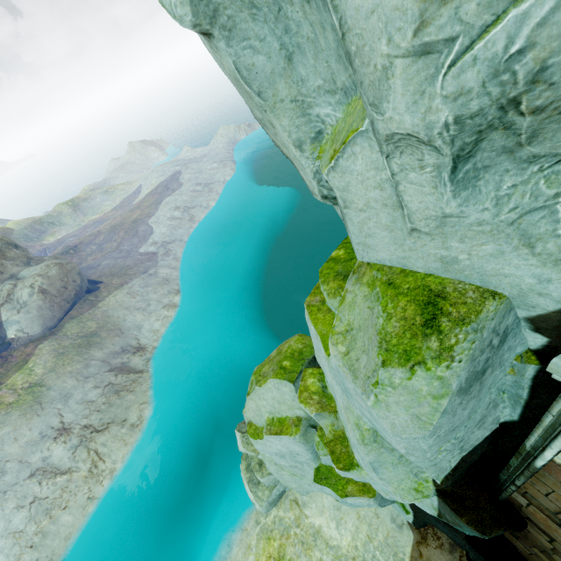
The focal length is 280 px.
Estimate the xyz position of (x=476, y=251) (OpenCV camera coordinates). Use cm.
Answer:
(165, -25, 236)

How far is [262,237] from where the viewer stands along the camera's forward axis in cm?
3803

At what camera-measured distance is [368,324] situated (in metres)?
3.29

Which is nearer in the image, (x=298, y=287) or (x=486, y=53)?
(x=486, y=53)

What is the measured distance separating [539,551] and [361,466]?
3.58 m

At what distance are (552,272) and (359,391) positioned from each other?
6.96 ft

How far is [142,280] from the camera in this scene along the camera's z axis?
31969mm

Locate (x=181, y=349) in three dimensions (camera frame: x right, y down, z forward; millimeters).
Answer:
(-9299, 6432, 26219)

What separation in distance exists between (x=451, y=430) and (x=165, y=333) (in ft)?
92.3

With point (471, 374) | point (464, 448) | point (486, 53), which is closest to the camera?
point (486, 53)

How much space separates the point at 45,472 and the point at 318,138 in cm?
2679

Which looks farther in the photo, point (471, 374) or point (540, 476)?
point (540, 476)

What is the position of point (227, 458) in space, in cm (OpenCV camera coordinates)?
(-384, 1293, 2033)

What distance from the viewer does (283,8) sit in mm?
2074

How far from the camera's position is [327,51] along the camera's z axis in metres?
2.19

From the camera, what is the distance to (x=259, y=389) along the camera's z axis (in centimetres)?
1013

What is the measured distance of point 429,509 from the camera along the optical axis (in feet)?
21.1

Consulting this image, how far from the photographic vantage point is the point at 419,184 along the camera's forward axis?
204 centimetres

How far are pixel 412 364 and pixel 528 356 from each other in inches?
67.3

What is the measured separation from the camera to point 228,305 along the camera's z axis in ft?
95.1

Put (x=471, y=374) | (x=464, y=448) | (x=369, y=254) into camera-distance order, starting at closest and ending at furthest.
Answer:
(x=471, y=374)
(x=369, y=254)
(x=464, y=448)

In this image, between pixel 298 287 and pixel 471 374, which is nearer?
pixel 471 374

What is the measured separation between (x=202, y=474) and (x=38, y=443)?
11515mm
